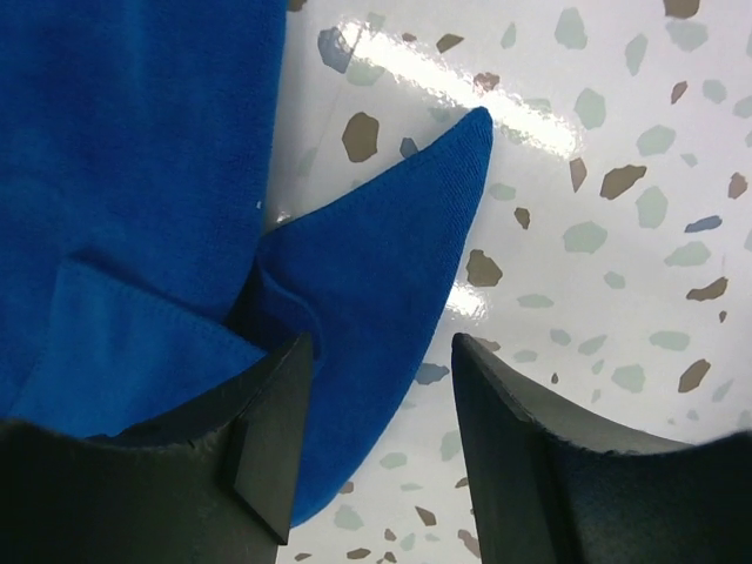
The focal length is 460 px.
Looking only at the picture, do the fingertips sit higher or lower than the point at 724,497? higher
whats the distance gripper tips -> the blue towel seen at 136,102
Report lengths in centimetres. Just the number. 12
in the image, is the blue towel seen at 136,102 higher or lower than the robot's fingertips higher
